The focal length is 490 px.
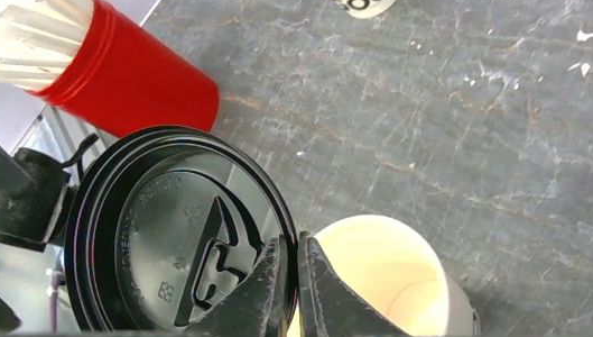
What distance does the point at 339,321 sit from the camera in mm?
81

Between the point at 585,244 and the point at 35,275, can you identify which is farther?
the point at 35,275

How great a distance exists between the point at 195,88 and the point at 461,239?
0.30 metres

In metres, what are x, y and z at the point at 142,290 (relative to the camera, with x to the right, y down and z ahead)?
(-0.058, 0.046, 0.180)

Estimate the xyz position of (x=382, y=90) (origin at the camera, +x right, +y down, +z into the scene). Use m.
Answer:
(0.071, -0.064, 0.402)

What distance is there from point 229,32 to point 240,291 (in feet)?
1.61

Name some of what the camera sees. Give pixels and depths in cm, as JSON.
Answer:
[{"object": "open cream-white paper cup", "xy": [392, 270], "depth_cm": 29.0}, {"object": "round black plastic lid", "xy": [163, 247], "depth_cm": 17.6}]

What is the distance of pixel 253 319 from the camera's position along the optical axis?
0.08 m

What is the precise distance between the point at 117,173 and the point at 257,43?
0.37m

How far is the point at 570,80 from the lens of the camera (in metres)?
0.32

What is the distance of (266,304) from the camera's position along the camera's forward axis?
0.297 ft

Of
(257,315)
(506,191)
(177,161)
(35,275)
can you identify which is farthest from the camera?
(35,275)

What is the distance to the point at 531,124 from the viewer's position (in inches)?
12.72

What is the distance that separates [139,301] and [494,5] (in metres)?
0.33

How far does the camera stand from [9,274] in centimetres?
62.3

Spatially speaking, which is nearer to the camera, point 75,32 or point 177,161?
point 177,161

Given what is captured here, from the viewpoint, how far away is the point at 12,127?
73.3 cm

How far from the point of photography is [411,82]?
0.39m
